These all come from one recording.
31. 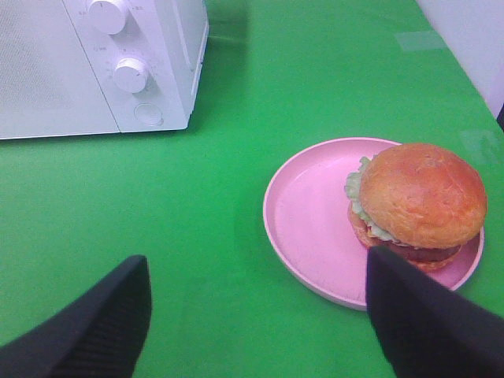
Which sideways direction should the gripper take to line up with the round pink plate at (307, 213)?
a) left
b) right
b
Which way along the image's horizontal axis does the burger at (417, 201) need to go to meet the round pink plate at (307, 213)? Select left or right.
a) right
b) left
b
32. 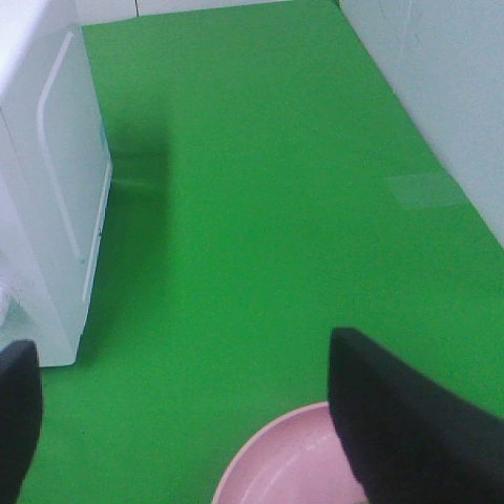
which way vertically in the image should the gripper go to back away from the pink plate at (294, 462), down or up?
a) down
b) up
b
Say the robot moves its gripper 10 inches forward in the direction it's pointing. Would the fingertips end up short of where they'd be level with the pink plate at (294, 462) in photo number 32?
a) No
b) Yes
a
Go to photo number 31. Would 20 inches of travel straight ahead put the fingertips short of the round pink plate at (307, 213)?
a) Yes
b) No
b
